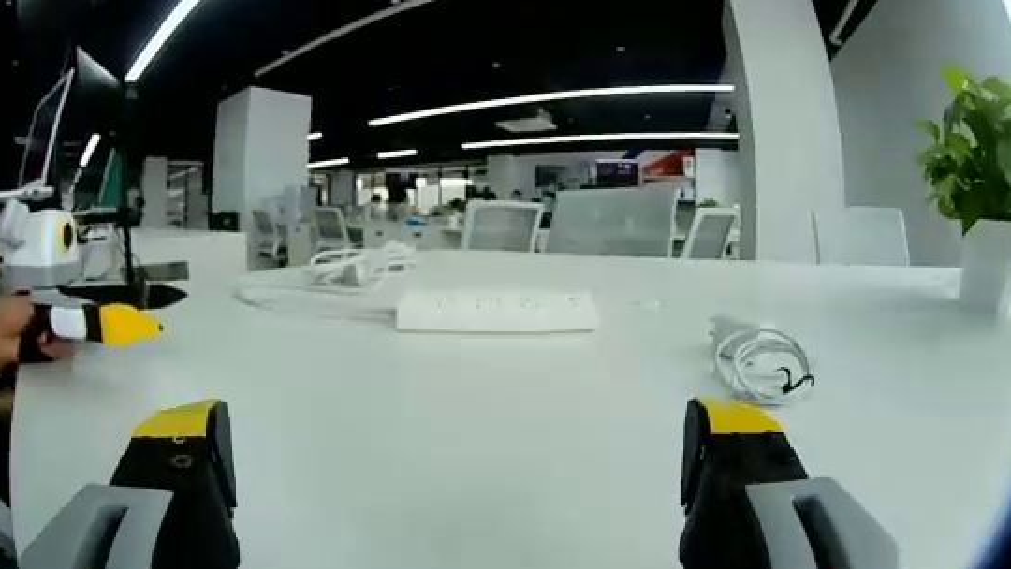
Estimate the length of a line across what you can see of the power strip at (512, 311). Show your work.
Physical size ≈ 21.1 cm
Edge pixels: (397, 311), (598, 311)
Size in the image = 598 − 397 = 201 px
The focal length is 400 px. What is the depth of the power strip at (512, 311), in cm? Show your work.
Distance from the camera = focal length × physical size ÷ size in the image = 400 × 21.1 ÷ 201 = 42.0 cm
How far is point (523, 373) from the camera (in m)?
0.295
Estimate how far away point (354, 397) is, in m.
0.245
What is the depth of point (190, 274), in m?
1.805
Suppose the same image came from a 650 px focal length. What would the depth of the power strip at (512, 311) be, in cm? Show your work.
Distance from the camera = focal length × physical size ÷ size in the image = 650 × 21.1 ÷ 201 = 68.2 cm
